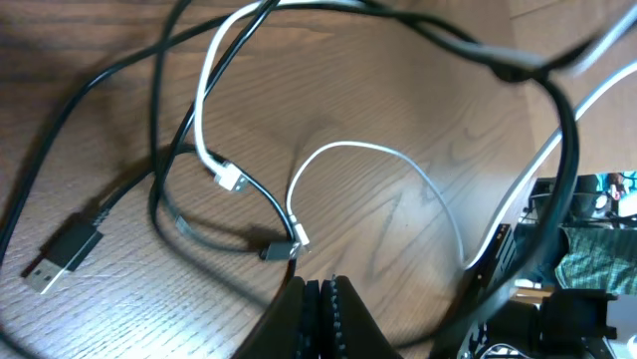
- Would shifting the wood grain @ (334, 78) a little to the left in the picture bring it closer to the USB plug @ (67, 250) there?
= yes
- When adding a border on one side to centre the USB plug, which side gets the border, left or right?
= left
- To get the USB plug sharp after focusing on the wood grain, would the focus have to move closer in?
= yes
